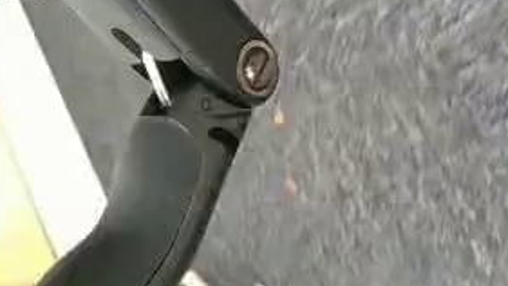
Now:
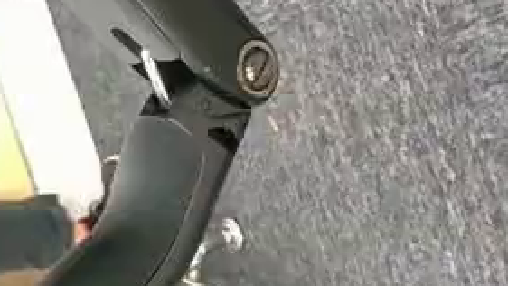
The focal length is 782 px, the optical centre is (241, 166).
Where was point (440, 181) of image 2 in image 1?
[460, 222]
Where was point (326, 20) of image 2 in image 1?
[330, 77]
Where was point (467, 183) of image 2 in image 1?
[488, 221]
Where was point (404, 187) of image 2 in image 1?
[426, 232]
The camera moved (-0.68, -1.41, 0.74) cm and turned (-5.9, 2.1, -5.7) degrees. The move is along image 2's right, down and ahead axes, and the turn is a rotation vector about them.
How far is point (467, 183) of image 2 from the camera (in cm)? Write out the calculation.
Match in image 1: (488, 221)
Lens distortion: small
Corrected for the turn = (488, 221) rotated by (5.9, -2.1, 5.7) degrees = (453, 163)
Shift in y = 163 - 183 = -20 px
Pixels from centre = 163 - 166 = -3 px
Depth = (focal length * move down - pixels from centre * move ahead) / shift = (782 * (-1.41) - (-3) * 0.74) / (-20) = (-1102.62 - (-2.22)) / (-20) = -1100.4 / (-20) = 55.0 cm
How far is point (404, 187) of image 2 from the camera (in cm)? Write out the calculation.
Match in image 1: (426, 232)
Lens distortion: small
Corrected for the turn = (426, 232) rotated by (5.9, -2.1, 5.7) degrees = (392, 168)
Shift in y = 168 - 187 = -19 px
Pixels from centre = 168 - 166 = 2 px
Depth = (focal length * move down - pixels from centre * move ahead) / shift = (782 * (-1.41) - 2 * 0.74) / (-19) = (-1102.62 - 1.48) / (-19) = -1104.1 / (-19) = 58.1 cm
